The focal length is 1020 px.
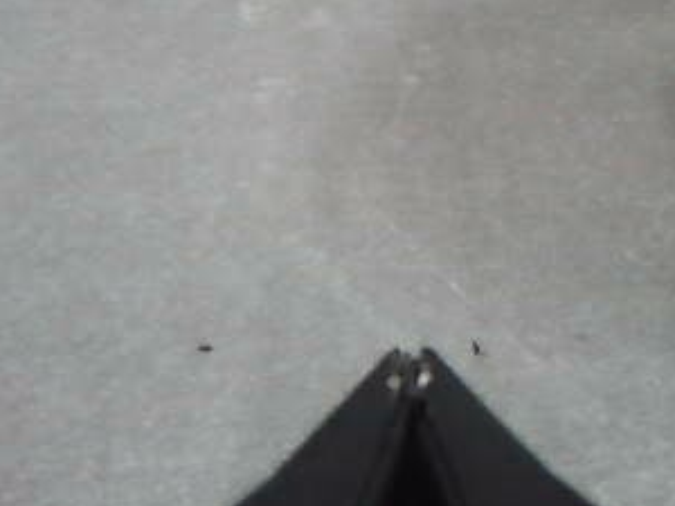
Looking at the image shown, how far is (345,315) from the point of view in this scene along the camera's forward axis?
283mm

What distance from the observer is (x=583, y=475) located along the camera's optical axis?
23.9 cm

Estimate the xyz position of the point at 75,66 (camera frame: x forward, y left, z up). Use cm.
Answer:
(39.6, 10.0, 7.2)

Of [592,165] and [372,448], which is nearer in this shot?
[372,448]

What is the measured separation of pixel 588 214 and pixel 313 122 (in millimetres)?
103

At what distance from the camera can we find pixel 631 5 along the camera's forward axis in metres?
0.410

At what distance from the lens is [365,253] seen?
30.3cm

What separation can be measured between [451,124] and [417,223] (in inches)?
2.17

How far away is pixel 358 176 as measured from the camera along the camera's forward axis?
0.332 m

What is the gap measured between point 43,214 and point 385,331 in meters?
0.119

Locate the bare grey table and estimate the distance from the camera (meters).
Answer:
(127,154), 0.348 meters

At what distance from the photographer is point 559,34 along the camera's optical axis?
395mm

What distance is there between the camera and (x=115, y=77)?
387 millimetres

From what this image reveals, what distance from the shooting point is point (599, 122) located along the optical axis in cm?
34.7

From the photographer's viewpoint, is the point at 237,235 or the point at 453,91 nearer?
the point at 237,235

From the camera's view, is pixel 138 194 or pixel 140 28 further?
pixel 140 28

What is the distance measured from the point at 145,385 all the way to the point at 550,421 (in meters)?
0.103

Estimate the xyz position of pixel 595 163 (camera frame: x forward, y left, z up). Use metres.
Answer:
(0.330, -0.085, 0.029)
